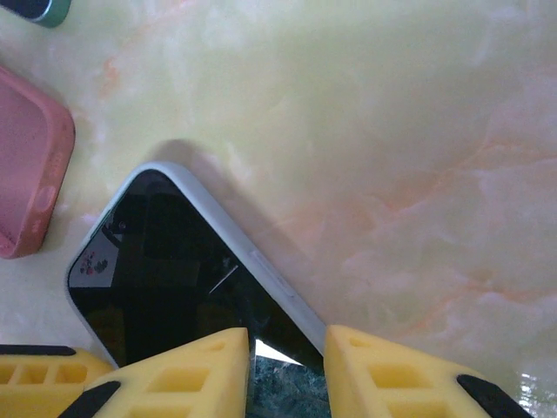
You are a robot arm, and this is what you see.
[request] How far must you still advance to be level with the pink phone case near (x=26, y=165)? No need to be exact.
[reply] 0.07 m
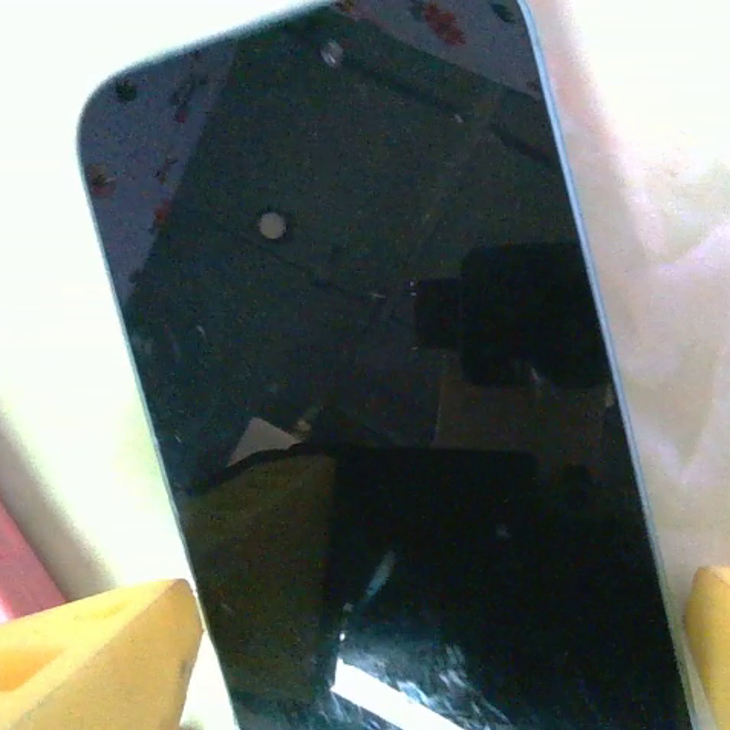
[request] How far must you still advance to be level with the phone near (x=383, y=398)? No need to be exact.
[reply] 0.01 m
